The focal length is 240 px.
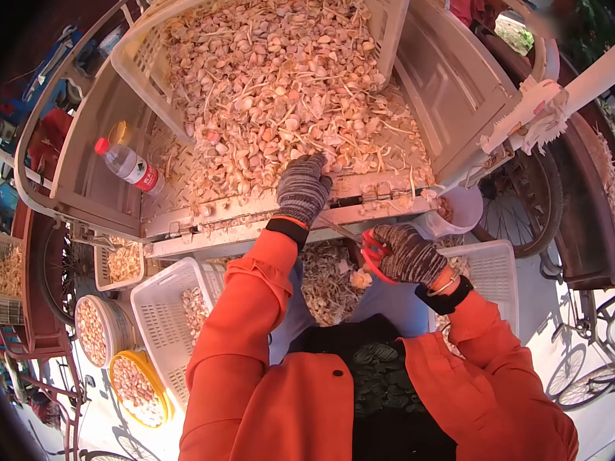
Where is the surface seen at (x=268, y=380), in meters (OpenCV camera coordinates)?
(-0.045, 0.162, 0.216)

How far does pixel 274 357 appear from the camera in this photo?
415 millimetres

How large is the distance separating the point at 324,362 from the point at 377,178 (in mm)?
365

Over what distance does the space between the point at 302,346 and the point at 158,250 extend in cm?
41.3

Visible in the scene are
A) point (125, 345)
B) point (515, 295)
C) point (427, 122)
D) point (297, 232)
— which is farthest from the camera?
point (125, 345)

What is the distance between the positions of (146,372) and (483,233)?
1.440m

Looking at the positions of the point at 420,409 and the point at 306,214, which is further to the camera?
the point at 306,214

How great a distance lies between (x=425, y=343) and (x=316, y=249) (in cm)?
62.1

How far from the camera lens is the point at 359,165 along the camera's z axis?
46.5cm

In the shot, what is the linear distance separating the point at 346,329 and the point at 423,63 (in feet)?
2.082

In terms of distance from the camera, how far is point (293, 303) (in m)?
0.493

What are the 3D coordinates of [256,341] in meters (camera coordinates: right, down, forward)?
(-0.062, 0.129, 0.250)

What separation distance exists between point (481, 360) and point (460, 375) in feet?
0.293

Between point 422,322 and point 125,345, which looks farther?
point 125,345

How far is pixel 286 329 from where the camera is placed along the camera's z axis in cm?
44.9

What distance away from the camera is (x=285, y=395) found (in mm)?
192

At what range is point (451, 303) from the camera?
29.5cm

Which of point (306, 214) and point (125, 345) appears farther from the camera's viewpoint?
point (125, 345)

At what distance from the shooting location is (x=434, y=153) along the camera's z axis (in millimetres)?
440

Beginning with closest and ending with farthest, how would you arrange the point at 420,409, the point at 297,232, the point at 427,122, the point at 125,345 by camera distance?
the point at 420,409, the point at 297,232, the point at 427,122, the point at 125,345

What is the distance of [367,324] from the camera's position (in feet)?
1.569

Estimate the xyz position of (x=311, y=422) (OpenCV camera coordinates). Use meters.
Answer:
(-0.001, 0.169, 0.158)

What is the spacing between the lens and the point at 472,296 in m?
0.276
